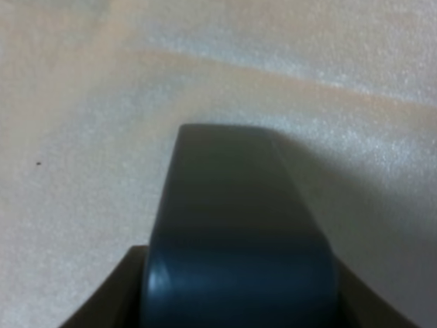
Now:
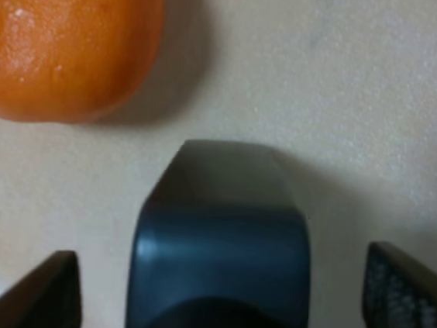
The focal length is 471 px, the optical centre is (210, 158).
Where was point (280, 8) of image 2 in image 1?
out of view
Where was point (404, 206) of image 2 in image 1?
out of view
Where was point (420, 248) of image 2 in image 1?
out of view
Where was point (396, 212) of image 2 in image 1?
out of view
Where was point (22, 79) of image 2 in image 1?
out of view
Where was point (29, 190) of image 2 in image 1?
out of view
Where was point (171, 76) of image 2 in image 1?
out of view
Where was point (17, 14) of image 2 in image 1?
out of view
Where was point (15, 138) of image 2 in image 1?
out of view
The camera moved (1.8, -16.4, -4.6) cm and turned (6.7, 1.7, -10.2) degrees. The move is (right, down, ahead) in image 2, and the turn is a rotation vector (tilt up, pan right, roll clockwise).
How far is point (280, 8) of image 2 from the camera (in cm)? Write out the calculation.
In image 1: out of view, so can't triangulate
Depth ≈ 17.4 cm
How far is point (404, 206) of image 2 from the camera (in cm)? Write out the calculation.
In image 1: out of view, so can't triangulate
Depth ≈ 18.8 cm
